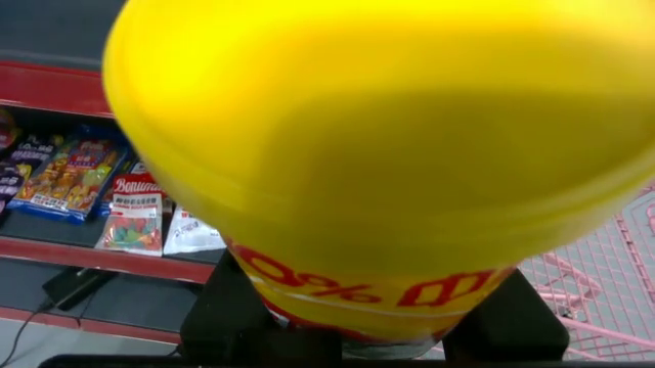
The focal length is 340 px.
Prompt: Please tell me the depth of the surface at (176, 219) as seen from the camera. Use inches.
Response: 25.7 inches

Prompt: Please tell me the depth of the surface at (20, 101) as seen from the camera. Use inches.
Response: 12.3 inches

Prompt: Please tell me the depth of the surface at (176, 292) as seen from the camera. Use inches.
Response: 38.6 inches

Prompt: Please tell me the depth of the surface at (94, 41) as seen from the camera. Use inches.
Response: 12.7 inches

